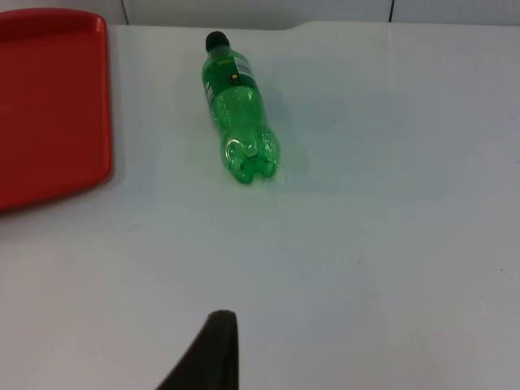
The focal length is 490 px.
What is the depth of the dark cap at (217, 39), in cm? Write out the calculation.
Real span: about 2.7 cm
Edges: (205, 43), (226, 37)
Span in the image = sqrt((226 - 205)^2 + (43 - 37)^2) = 22 px
Distance from the camera = focal length * real span / span in the image = 490 * 2.7 / 22 = 60.1 cm
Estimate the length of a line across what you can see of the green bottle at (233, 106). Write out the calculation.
Real span: about 5.7 cm
Edges: (211, 112), (261, 99)
Span in the image = sqrt((261 - 211)^2 + (112 - 99)^2) = 52 px
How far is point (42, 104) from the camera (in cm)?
62.6
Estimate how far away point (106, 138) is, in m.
0.568
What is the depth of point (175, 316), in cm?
42.4
